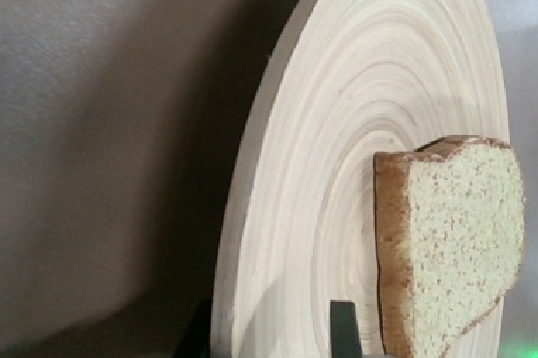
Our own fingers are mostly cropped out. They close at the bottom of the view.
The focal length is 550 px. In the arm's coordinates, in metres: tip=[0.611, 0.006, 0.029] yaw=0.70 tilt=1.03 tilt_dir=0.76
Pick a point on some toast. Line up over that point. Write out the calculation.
Toast: at (455, 241)
Where the gripper would land: (264, 350)
Error right in the image ≈ 0.164 m
Error up in the image ≈ 0.003 m
Image right, in the arm's axes = (cos(yaw), sin(yaw)) = (cos(0.70), sin(0.70)) = (0.765, 0.644)
Image up, in the arm's axes = (-sin(yaw), cos(yaw)) = (-0.644, 0.765)
Move = error right * image right + error up * image up = 0.164 * (0.765, 0.644) + 0.003 * (-0.644, 0.765) = (0.124, 0.108) m
Target = tip + move = (0.611, 0.006) + (0.124, 0.108) = (0.735, 0.114) m
Length of the move = sqrt(0.124^2 + 0.108^2) = 0.164 m
Lined up already (within 0.02 m)? 0.164 >= 0.02, so no
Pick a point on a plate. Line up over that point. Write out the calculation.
Plate: at (335, 157)
Where the gripper would land: (264, 350)
Error right in the image ≈ 0.067 m
Error up in the image ≈ 0.055 m
Image right, in the arm's axes = (cos(yaw), sin(yaw)) = (cos(0.70), sin(0.70)) = (0.765, 0.644)
Image up, in the arm's axes = (-sin(yaw), cos(yaw)) = (-0.644, 0.765)
Move = error right * image right + error up * image up = 0.067 * (0.765, 0.644) + 0.055 * (-0.644, 0.765) = (0.016, 0.085) m
Target = tip + move = (0.611, 0.006) + (0.016, 0.085) = (0.627, 0.091) m
Length of the move = sqrt(0.016^2 + 0.085^2) = 0.086 m
Lined up already (within 0.02 m)? 0.086 >= 0.02, so no
